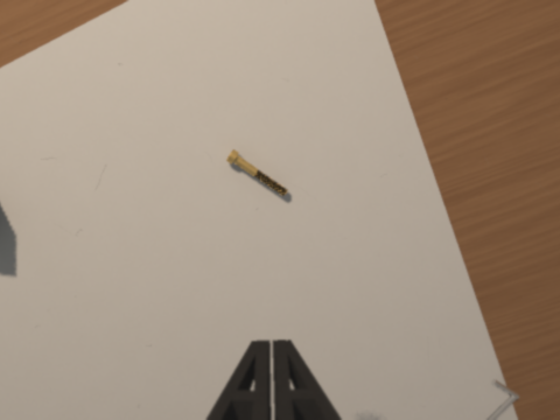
nearest to cam (the bolt at (256, 172)|the hex key at (505, 403)): the bolt
viewer distance to the spot at (387, 249): 0.241 m
excess range of the spot at (294, 321) relative to the spot at (229, 42): 0.047 m
d(the bolt at (256, 172), the hex key at (505, 403)): 0.231 m
